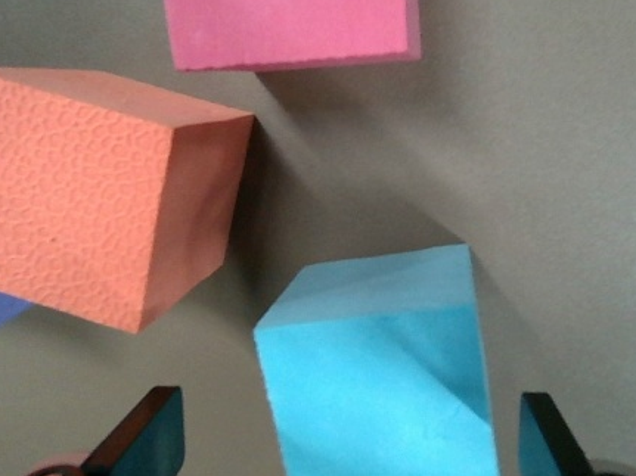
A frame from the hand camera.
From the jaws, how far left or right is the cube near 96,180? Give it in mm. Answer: left 66
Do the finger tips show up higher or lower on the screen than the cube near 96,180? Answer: Lower
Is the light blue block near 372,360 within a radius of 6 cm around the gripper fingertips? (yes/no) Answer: Yes
